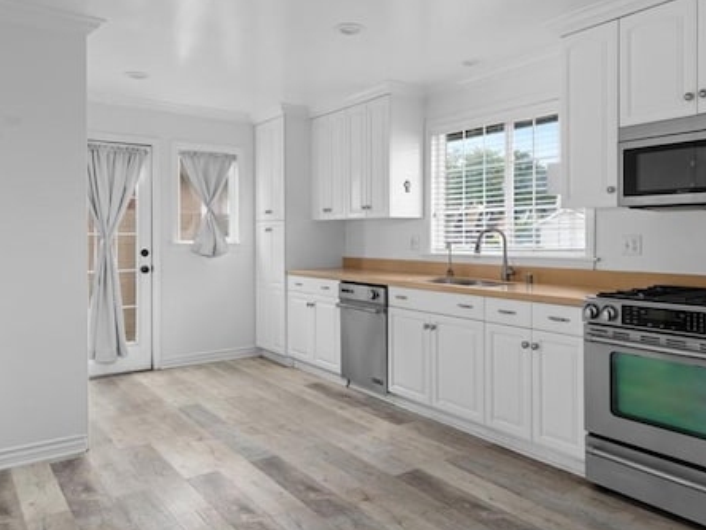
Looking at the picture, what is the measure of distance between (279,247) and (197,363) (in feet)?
4.33

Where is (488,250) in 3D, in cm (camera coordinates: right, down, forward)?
(101, -11, 459)

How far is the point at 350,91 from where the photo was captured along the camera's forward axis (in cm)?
510

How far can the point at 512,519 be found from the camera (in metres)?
2.71

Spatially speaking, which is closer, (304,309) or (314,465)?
(314,465)

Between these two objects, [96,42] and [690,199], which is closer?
[690,199]

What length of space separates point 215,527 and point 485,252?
2.75m

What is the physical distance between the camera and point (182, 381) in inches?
206

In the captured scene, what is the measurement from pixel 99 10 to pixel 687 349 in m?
3.34

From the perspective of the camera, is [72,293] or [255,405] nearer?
[72,293]

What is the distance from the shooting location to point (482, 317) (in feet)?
12.0

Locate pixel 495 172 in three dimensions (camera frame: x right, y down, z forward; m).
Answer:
(1.05, -0.68, 4.54)

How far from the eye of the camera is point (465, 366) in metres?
3.79

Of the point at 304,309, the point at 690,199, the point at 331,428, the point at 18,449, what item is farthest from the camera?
the point at 304,309

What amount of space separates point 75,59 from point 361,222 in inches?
119

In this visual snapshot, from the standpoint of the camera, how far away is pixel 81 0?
10.4 feet

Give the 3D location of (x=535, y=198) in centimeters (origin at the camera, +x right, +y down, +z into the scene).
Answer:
(126, -46, 426)

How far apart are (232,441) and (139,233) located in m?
2.60

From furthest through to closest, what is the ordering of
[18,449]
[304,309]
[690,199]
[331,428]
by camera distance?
[304,309], [331,428], [18,449], [690,199]

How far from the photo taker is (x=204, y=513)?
2.82 metres

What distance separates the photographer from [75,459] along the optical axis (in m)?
3.49

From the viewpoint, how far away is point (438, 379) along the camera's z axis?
158 inches

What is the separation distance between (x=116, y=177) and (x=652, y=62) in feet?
14.0
